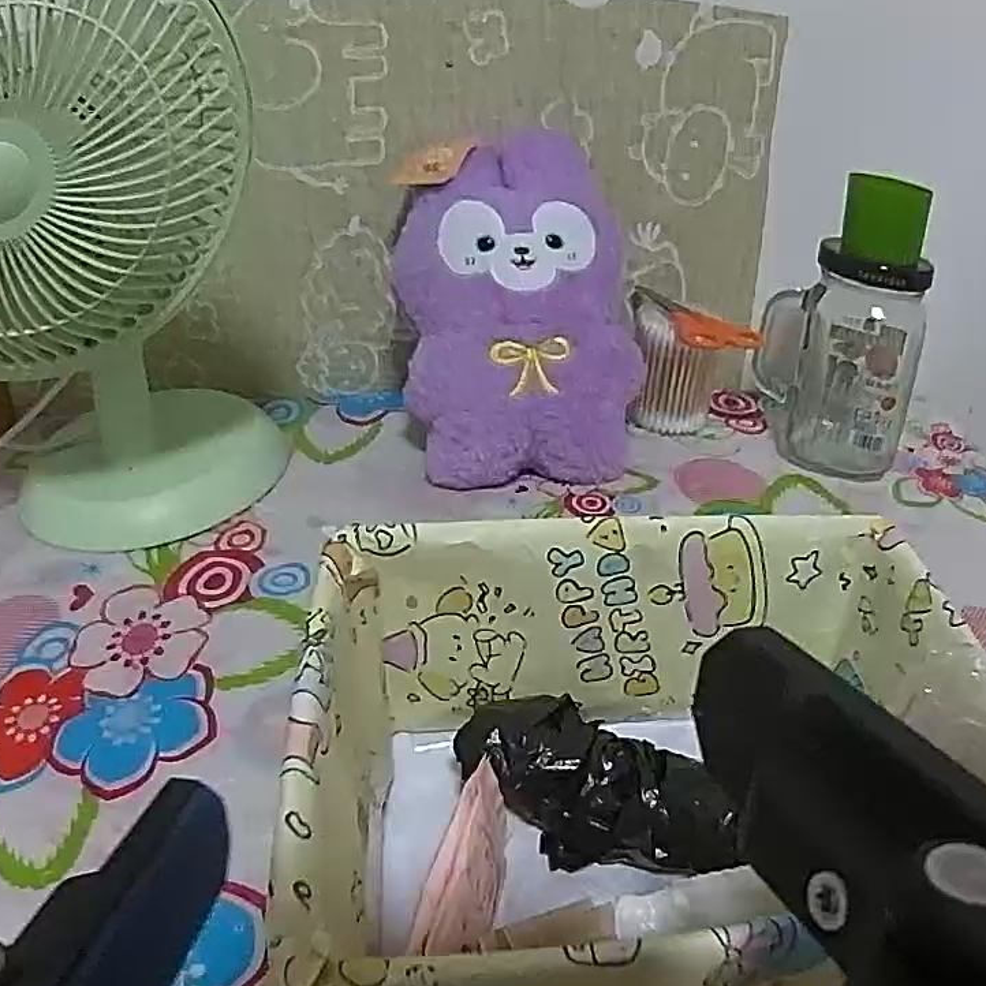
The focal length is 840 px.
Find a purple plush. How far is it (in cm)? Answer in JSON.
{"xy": [518, 313], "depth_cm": 44.8}
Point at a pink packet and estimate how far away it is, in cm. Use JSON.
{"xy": [463, 866], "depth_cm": 22.3}
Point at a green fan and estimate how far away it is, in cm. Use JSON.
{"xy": [33, 245], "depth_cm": 28.4}
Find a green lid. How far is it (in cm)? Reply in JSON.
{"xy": [888, 219], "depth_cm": 42.7}
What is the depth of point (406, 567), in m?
0.267
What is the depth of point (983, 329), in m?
0.622
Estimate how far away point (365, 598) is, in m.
0.262
